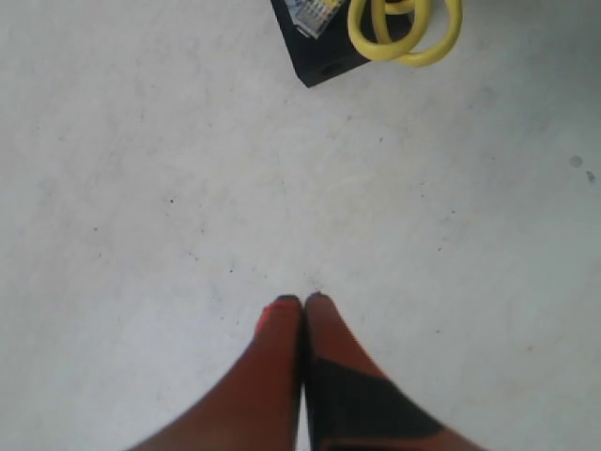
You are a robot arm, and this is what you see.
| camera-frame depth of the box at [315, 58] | 0.202 m |
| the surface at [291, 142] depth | 0.226 m |
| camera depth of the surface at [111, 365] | 0.250 m |
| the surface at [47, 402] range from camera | 0.259 m |
